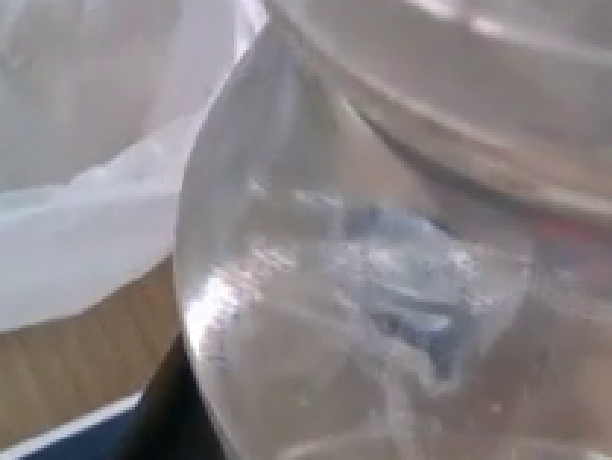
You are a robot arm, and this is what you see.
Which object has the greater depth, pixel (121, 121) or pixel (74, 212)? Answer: Pixel (121, 121).
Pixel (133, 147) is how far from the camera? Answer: 33.2 cm.
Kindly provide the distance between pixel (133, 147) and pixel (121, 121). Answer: 1.5 cm.
